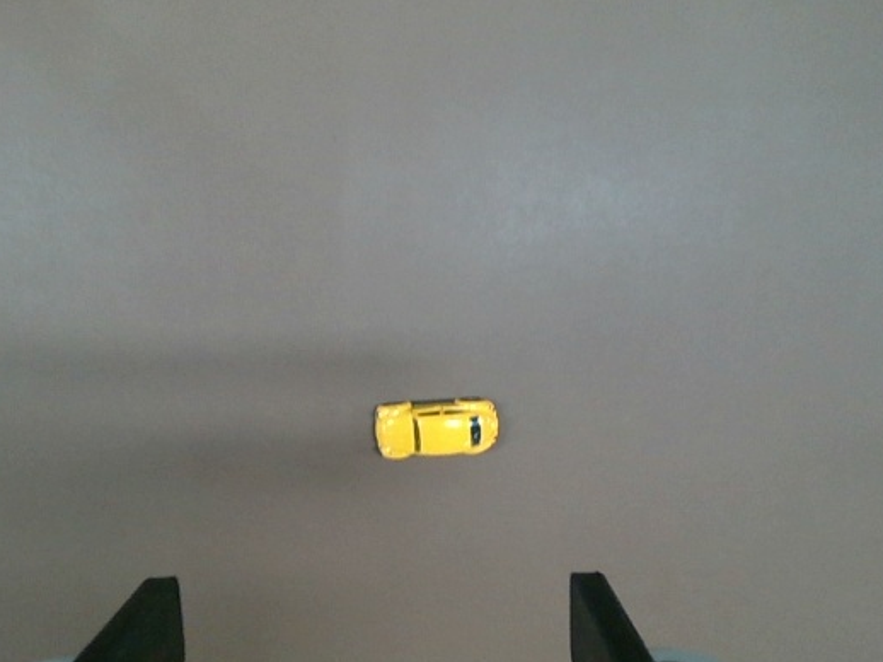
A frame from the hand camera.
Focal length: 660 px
Input: Test item: indicate whether the car seen at (435, 430) is located left or right of the gripper.
Output: right
Input: Determine if the end effector, advanced 88 cm along its pointing direction, would still be short of the car seen at (435, 430). (Y/N)
Output: N
